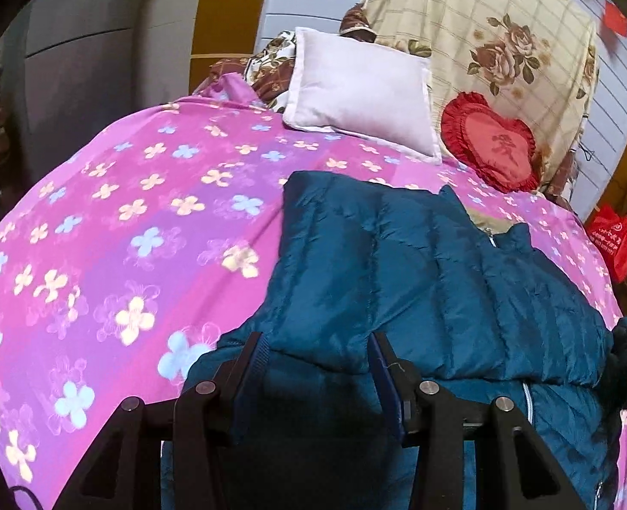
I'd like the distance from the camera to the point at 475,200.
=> Approximately 0.471 meters
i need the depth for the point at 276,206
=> Approximately 0.303 meters
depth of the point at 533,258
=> Approximately 0.300 meters
